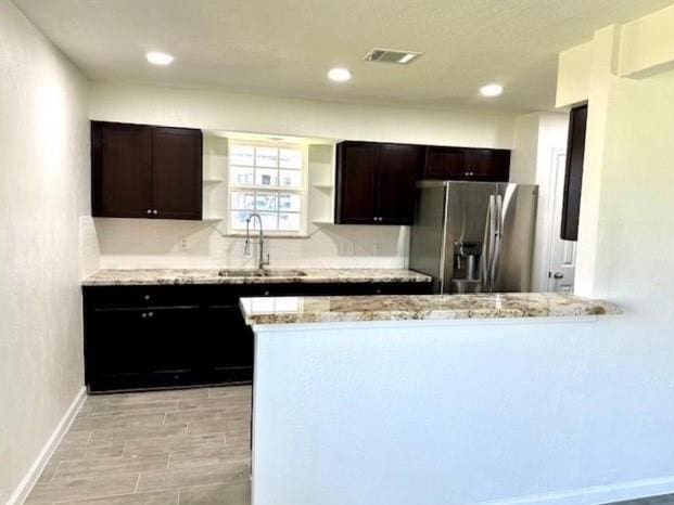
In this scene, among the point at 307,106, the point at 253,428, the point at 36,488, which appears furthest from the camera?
the point at 307,106

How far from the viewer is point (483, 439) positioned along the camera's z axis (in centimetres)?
237

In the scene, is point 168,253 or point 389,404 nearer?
point 389,404

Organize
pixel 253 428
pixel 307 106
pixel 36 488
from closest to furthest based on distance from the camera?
pixel 253 428, pixel 36 488, pixel 307 106

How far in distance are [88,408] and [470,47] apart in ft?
11.7

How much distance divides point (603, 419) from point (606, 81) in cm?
174

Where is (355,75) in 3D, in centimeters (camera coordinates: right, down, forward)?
(13, -126, 347)

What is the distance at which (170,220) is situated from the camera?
4.33m

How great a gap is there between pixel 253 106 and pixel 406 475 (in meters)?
3.20

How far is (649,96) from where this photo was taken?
8.18 feet

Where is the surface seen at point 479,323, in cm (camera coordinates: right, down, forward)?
(66, 33, 228)

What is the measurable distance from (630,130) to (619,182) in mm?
268

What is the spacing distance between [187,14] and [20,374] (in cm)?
198

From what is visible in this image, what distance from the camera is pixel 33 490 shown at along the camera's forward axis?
2.55 metres

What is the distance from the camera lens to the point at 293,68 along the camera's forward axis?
3358 millimetres

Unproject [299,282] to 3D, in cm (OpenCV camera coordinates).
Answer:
(-32, 25, 411)

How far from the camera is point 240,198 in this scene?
4534 mm

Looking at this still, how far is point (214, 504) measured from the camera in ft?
8.13

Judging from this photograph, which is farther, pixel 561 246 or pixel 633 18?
pixel 561 246

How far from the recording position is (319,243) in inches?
187

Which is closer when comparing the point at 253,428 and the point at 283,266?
the point at 253,428

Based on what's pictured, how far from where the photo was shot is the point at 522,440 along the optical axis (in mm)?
2427

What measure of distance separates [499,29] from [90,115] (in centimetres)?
315
